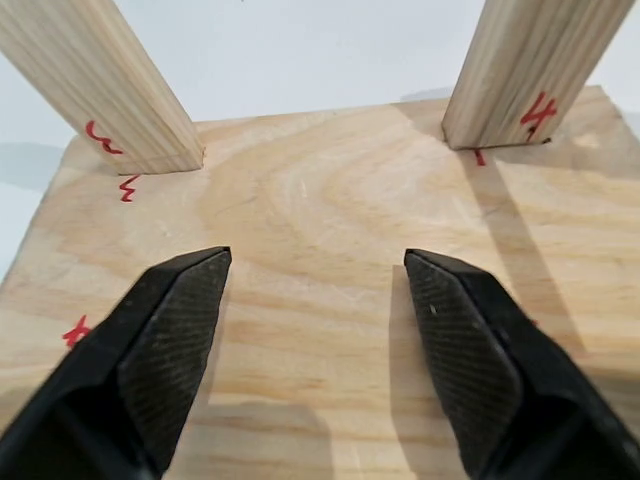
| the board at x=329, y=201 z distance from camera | 12 cm |
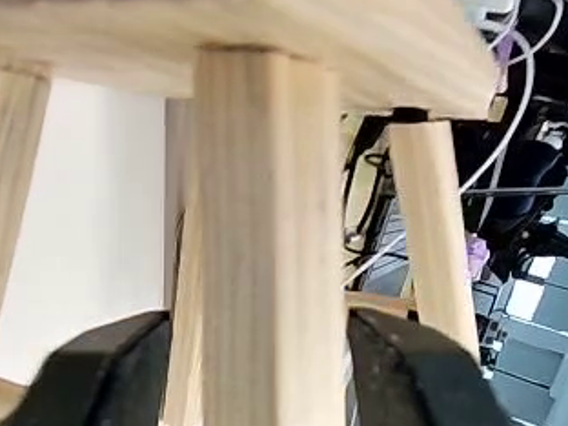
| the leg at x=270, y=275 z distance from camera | 8 cm |
